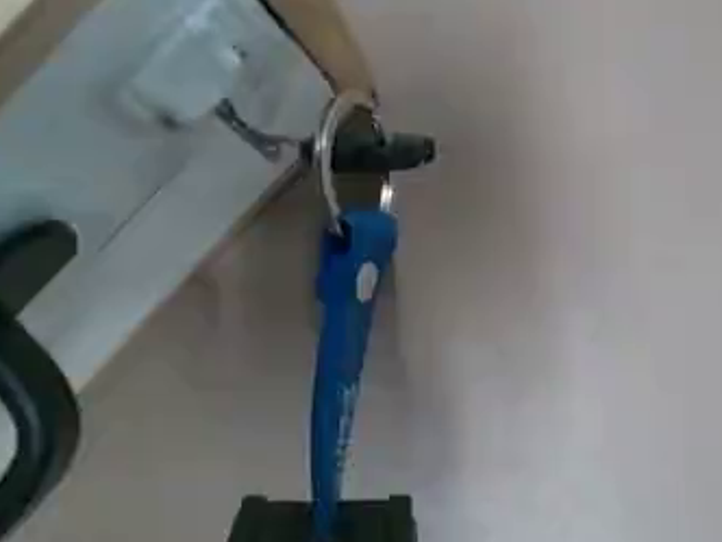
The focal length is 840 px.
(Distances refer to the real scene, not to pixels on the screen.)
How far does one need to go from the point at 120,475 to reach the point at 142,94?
0.701ft

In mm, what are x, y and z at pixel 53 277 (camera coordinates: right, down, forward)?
(-59, 1, 163)

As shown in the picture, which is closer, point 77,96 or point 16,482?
point 77,96

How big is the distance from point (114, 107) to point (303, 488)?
203 mm

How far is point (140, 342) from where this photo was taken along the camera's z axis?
31.2 centimetres

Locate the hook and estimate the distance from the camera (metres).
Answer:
(244, 125), 0.174 metres

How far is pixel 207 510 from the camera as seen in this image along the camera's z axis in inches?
12.27

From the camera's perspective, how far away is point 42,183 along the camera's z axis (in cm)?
13.8

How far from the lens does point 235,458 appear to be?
1.017 ft

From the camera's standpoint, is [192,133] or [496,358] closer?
[192,133]

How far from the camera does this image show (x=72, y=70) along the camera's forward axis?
117mm

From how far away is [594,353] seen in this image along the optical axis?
295 mm

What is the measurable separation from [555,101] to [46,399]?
20.7 centimetres

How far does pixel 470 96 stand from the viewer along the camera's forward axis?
0.970ft

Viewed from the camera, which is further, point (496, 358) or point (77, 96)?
point (496, 358)

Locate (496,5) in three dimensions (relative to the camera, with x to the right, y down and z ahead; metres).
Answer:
(0.048, -0.093, 0.293)

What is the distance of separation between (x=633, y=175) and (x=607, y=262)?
0.103 ft

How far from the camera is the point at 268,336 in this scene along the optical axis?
0.307 m
